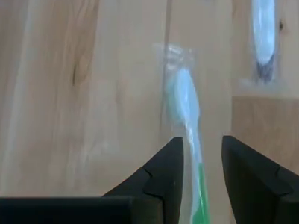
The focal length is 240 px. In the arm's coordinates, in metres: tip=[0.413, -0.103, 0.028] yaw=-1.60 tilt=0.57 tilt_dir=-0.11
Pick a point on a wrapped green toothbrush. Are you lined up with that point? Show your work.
Wrapped green toothbrush: at (187, 113)
Spot straight below the gripper: (196, 145)
Offset right in the image ≈ -0.006 m
Offset up in the image ≈ 0.019 m
Image right, in the arm's axes = (cos(yaw), sin(yaw)) = (cos(-1.60), sin(-1.60)) = (-0.029, -1.000)
Image up, in the arm's axes = (-sin(yaw), cos(yaw)) = (1.000, -0.029)
Move = offset right · image right + offset up · image up = -0.006 · (-0.029, -1.000) + 0.019 · (1.000, -0.029) = (0.019, 0.005) m
New position = tip + move = (0.413, -0.103) + (0.019, 0.005) = (0.432, -0.098) m
Distance to move = √(0.019² + 0.005²) = 0.01965 m
Lined up (within 0.02 m)? 0.01965 < 0.02, so yes
